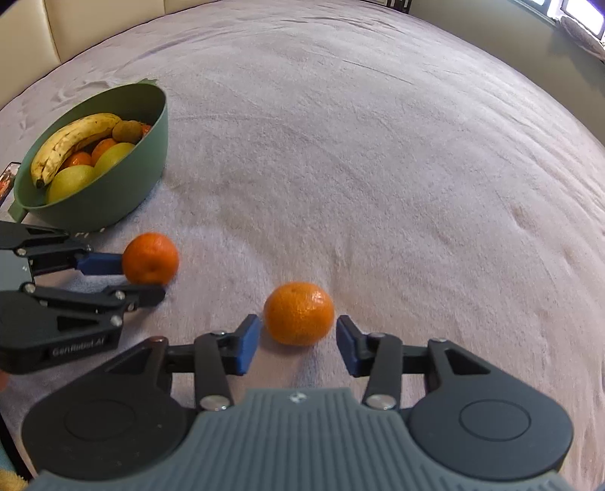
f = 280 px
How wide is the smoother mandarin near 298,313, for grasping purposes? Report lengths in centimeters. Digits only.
4.4
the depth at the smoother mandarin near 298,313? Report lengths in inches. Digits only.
6.2
